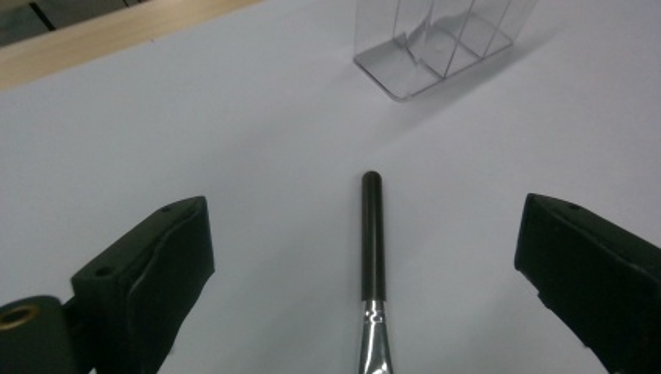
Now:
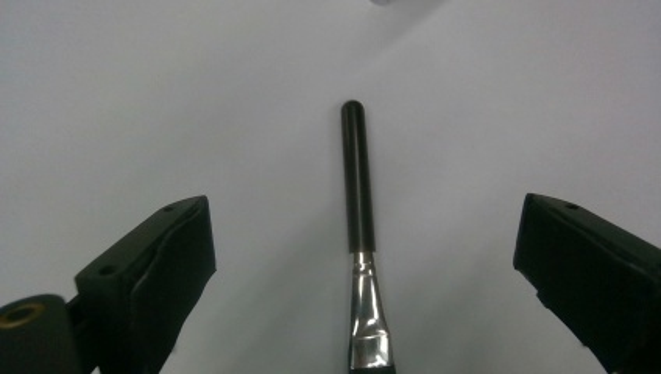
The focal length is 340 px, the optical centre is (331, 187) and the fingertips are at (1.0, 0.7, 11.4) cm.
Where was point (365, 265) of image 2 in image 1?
[377, 312]
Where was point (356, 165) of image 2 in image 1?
[373, 224]
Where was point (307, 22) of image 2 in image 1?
[338, 110]
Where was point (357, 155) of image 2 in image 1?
[374, 215]
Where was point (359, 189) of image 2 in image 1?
[374, 244]
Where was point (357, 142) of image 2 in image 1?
[375, 205]
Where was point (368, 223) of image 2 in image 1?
[381, 274]
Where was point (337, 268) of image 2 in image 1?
[348, 317]
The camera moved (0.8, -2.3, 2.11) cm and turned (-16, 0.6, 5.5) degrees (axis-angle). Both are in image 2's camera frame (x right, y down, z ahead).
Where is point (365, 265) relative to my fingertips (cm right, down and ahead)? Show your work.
In image 1: (377, 312)
Lens distortion: small
Corrected for the turn = (377, 312) rotated by (16, -0.6, -5.5) degrees = (378, 207)
Parallax in y = 207 - 265 = -58 px
Pixels from centre = 207 - 187 = 20 px
Depth = (focal length * move down - pixels from centre * move ahead) / parallax = (340 * (-2.3) - 20 * 2.11) / (-58) = (-782 - 42.2) / (-58) = -824.2 / (-58) = 14.2 cm
Right of the camera = (x - centre x) * depth / focal length = (365 - 331) * 14.2 / 340 = 1.4 cm
Down from the camera = (y - centre y) * depth / focal length = (265 - 187) * 14.2 / 340 = 3.3 cm
Offset = (right, down, depth) - fingertips = (1.4, 3.3, 14.2) - (1.0, 0.7, 11.4) = (0.4, 2.6, 2.8) cm
Between the fingers? no
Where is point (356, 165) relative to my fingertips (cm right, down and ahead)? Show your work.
In image 1: (373, 224)
Lens distortion: small
Corrected for the turn = (373, 224) rotated by (16, -0.6, -5.5) degrees = (369, 124)
Parallax in y = 124 - 165 = -41 px
Pixels from centre = 124 - 187 = -63 px
Depth = (focal length * move down - pixels from centre * move ahead) / parallax = (340 * (-2.3) - (-63) * 2.11) / (-41) = (-782 - (-132.93)) / (-41) = -649.07 / (-41) = 15.8 cm
Right of the camera = (x - centre x) * depth / focal length = (356 - 331) * 15.8 / 340 = 1.2 cm
Down from the camera = (y - centre y) * depth / focal length = (165 - 187) * 15.8 / 340 = -1.0 cm
Offset = (right, down, depth) - fingertips = (1.2, -1.0, 15.8) - (1.0, 0.7, 11.4) = (0.2, -1.7, 4.4) cm
Between the fingers? no
